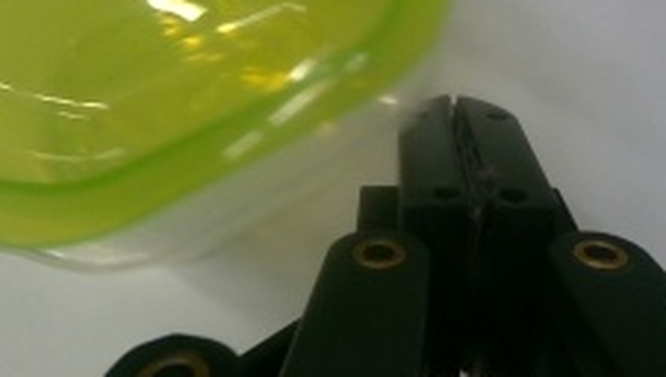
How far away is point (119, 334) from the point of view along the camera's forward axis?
136 millimetres

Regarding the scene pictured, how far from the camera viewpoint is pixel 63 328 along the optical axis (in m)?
0.137

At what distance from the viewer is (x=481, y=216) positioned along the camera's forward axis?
8.0cm

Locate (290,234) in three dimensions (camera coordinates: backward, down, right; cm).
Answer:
(-12.9, 0.9, -0.8)

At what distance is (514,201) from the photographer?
0.267 ft

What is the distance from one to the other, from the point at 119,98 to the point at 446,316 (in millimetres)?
78

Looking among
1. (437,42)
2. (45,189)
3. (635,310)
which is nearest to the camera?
(635,310)

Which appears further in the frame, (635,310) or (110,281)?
(110,281)

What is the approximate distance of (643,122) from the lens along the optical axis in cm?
14.7

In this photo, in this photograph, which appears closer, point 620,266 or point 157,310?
point 620,266

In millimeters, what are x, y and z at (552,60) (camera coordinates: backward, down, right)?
(-155, -32, 55)

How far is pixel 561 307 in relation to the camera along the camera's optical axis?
0.227ft

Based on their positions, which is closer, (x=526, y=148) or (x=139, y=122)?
(x=526, y=148)

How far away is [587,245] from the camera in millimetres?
74

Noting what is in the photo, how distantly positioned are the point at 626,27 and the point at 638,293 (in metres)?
0.115

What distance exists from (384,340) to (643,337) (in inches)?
0.96

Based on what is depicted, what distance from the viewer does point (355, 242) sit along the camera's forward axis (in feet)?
0.254

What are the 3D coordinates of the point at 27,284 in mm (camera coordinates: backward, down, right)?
(-140, 19, -62)

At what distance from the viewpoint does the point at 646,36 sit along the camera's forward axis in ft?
0.513

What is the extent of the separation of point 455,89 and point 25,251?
0.100m

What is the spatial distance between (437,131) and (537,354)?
0.118 feet

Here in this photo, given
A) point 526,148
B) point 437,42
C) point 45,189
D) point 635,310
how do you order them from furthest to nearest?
point 437,42 → point 45,189 → point 526,148 → point 635,310
